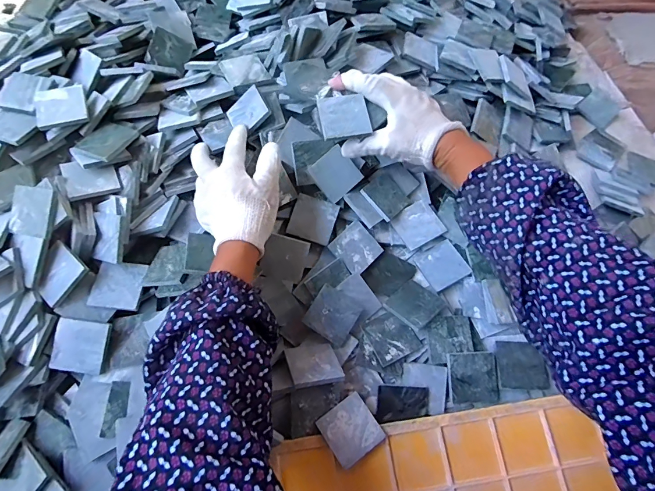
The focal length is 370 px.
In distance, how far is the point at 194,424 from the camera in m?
0.241

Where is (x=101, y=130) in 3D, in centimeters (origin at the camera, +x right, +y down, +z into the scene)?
(-25.8, -13.1, 41.6)

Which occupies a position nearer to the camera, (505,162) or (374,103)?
(505,162)

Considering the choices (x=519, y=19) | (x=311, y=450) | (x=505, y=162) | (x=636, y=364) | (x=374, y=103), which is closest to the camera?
(x=636, y=364)

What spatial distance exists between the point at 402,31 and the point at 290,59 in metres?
0.171

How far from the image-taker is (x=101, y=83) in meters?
0.448

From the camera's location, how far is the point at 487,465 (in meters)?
0.342

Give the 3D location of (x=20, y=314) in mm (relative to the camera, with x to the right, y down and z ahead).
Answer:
(-300, 67, 356)

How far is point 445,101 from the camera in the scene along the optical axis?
18.43 inches

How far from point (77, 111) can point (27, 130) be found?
0.059 metres

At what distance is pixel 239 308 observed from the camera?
0.287 m

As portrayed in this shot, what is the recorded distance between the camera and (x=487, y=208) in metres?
0.318

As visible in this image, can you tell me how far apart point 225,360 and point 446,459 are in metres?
0.233

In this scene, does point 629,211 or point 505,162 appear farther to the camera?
point 629,211

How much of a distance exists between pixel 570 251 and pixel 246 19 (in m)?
0.505

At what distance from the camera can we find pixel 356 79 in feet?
1.240

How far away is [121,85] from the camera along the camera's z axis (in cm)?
43.4

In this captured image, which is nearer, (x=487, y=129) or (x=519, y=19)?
(x=487, y=129)

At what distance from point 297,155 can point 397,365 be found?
0.252 metres

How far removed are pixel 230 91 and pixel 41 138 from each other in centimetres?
21.3

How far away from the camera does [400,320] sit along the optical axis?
39.5 centimetres

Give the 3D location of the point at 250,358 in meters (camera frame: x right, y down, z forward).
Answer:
(-0.061, 0.089, 0.289)

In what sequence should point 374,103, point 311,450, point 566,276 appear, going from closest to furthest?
point 566,276 → point 311,450 → point 374,103
